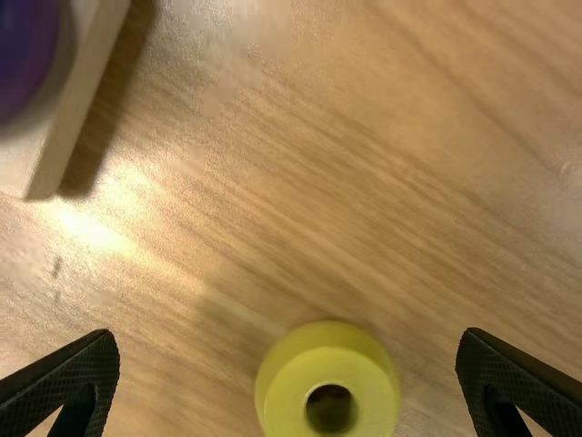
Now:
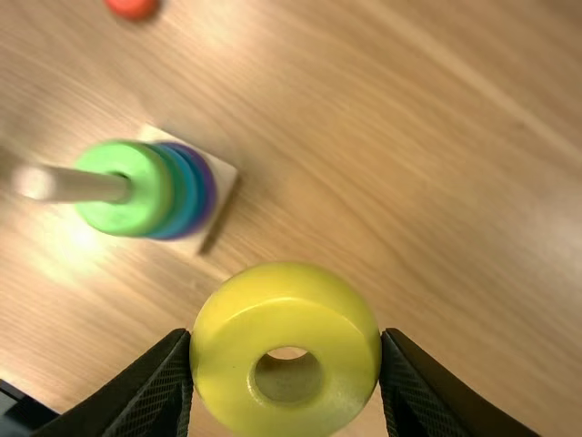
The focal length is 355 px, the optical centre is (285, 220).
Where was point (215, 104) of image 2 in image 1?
out of view
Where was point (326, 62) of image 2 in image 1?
out of view
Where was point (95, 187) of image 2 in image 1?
out of view
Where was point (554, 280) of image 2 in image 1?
out of view
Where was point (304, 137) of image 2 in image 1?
out of view
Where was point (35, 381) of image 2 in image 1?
out of view
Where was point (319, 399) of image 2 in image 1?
moved
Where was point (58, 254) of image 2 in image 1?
out of view
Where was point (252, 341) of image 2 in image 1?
moved
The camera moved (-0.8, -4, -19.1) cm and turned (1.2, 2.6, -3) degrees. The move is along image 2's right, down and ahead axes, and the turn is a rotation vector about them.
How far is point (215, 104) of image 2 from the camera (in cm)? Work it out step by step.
Same point in image 1: out of view, so can't triangulate
Depth by eye ≈ 30.7 cm
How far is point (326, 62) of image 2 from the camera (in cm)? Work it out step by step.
Same point in image 1: out of view, so can't triangulate
Depth by eye ≈ 30.9 cm
